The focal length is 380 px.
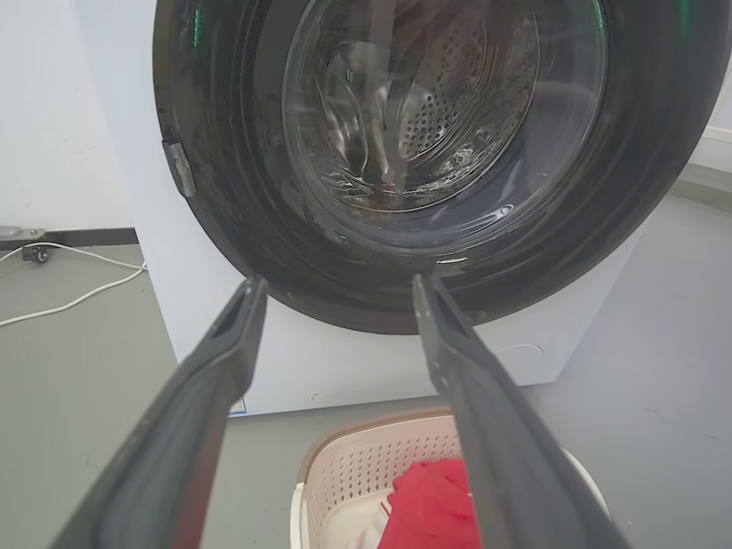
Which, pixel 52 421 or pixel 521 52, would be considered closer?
pixel 521 52

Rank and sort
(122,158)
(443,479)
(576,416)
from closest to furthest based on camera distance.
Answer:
(122,158), (443,479), (576,416)

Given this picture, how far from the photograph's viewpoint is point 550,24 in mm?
341

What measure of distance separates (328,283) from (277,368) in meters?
0.19

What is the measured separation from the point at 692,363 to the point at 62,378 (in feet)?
4.10

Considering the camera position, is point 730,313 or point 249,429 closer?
point 249,429

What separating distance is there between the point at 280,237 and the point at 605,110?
348mm

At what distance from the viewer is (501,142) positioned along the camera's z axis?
1.422ft

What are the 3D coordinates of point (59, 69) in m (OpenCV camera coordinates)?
(-0.686, -0.460, 0.770)

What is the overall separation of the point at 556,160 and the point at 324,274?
0.28 m

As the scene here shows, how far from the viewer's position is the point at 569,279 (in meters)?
0.45

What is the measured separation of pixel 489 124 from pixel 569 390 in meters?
0.53

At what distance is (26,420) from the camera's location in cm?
60.3

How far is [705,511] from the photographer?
0.54 meters

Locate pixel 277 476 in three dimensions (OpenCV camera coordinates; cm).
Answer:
(-13.0, 29.8, 55.2)

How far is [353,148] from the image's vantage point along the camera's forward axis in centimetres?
41.2

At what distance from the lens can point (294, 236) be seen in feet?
1.30

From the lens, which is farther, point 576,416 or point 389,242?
point 576,416

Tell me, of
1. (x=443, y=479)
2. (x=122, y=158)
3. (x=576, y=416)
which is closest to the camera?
(x=122, y=158)

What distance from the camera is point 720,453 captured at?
61.2 centimetres

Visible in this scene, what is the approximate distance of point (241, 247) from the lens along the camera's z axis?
37.7 centimetres

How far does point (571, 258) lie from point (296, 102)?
35.0cm

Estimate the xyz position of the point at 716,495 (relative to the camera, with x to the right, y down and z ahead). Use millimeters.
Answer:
(525, 332, 556)
